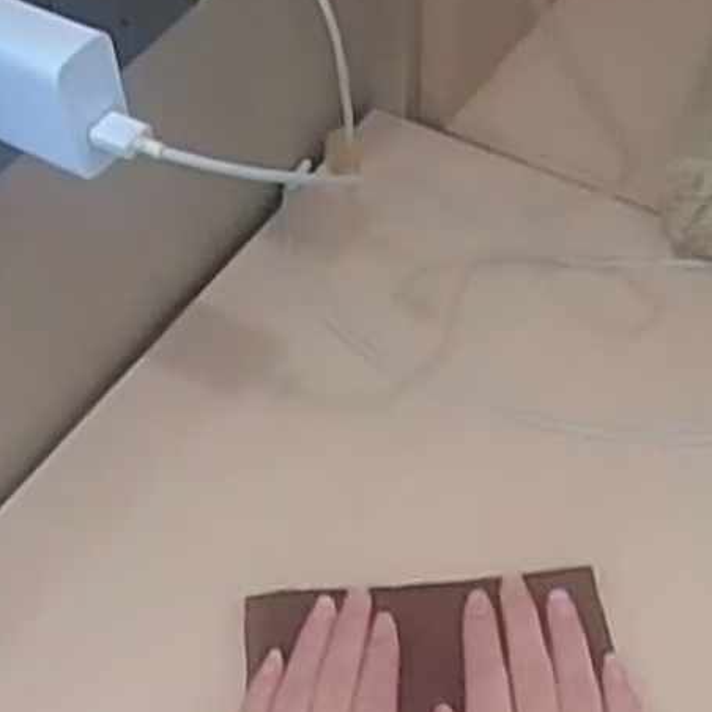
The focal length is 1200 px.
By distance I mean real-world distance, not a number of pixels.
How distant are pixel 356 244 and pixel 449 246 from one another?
50 mm

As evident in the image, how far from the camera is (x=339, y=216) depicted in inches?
26.14

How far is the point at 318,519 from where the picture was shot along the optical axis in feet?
1.85

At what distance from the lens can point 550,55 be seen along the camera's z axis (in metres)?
0.74

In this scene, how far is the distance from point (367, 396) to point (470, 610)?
13.2 cm

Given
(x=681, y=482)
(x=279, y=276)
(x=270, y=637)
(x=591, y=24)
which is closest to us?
(x=270, y=637)

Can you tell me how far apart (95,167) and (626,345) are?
0.30 meters

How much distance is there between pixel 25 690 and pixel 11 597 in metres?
0.04

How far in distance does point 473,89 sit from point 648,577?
1.097ft

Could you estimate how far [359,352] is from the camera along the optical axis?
2.026 feet

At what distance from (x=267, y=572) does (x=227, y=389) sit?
0.10 metres

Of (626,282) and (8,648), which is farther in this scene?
(626,282)

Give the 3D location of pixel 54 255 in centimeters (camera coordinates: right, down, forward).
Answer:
(-13.5, -4.5, 53.1)

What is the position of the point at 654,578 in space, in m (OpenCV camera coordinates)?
(0.135, 0.101, 0.550)

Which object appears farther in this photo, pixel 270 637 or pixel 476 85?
pixel 476 85

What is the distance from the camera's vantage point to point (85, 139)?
0.42 m

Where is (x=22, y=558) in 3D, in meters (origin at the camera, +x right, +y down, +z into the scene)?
(-0.152, 0.092, 0.540)

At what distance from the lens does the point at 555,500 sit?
1.879ft

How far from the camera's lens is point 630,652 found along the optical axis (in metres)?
0.53

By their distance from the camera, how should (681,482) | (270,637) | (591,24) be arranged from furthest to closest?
(591,24), (681,482), (270,637)

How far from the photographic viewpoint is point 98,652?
51.6cm

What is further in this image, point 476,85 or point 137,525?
point 476,85

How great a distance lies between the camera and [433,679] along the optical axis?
0.49 meters
